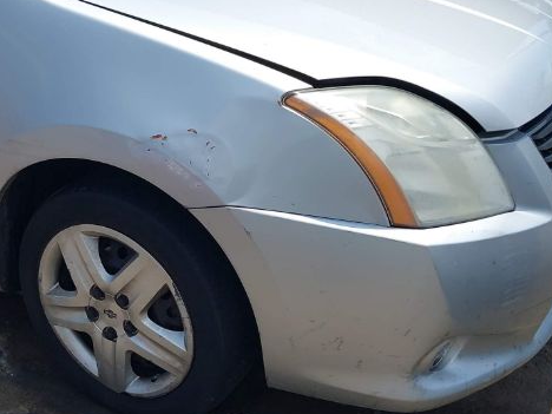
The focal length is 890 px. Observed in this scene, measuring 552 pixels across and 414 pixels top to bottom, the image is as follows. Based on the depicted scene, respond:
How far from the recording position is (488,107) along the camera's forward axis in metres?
2.09

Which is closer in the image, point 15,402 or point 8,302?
point 15,402

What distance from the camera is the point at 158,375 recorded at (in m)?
2.40

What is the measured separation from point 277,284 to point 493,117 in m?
0.63

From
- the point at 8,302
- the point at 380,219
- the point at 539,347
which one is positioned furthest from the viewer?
the point at 8,302

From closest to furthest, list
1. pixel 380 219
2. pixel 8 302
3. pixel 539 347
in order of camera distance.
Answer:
pixel 380 219, pixel 539 347, pixel 8 302

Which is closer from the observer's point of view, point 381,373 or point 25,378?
point 381,373

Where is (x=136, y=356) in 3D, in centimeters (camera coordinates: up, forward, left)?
(-41, 241, 38)

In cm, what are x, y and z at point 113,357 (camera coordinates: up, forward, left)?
(-41, 237, 44)

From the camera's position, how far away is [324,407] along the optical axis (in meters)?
2.61

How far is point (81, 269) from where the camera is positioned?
7.54 ft

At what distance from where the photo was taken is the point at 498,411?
8.61ft

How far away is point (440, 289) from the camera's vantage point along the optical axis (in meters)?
1.95

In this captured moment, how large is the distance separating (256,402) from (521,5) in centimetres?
140

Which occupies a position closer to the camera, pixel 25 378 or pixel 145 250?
pixel 145 250

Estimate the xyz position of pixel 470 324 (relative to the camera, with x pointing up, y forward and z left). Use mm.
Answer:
(-262, 2042, -430)

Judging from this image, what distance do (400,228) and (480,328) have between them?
0.33 meters

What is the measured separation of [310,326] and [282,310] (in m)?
0.07

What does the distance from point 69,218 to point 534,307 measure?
1148 millimetres

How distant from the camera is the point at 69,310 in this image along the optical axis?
240 cm

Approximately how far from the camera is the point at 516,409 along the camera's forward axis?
2.63m

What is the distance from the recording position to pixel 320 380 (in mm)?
2142

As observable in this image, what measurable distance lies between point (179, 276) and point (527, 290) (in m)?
0.80
